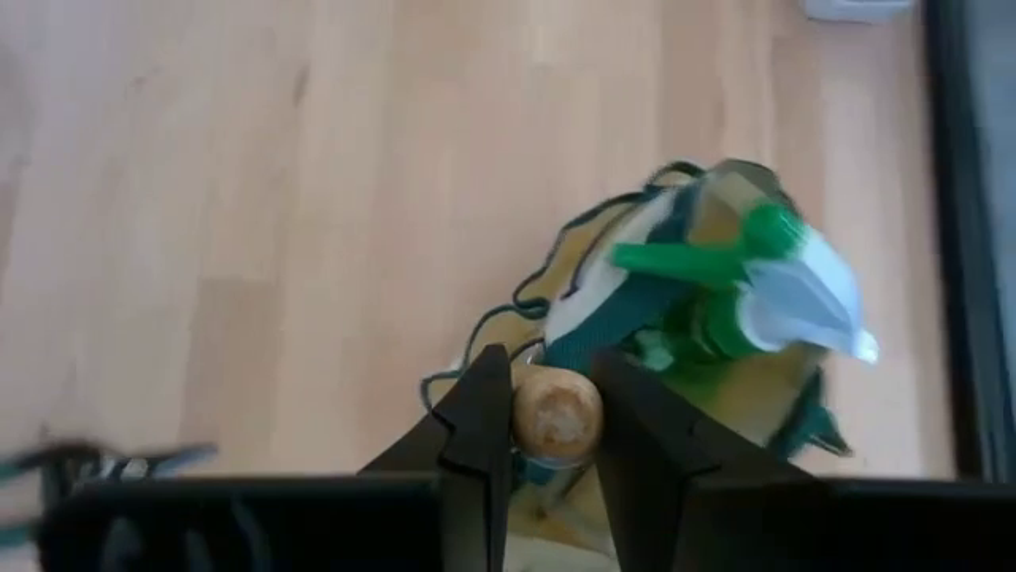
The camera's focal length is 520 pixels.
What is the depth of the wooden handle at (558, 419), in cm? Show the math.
Real span ~ 1.5 cm
Opposite edges: (558, 369), (558, 463)
Span in pixels = 463 - 369 = 94 px
Depth = focal length * real span / span in pixels = 520 * 1.5 / 94 = 8.3 cm
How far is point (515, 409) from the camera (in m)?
0.086
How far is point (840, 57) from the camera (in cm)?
40.2
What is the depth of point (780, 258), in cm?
15.7
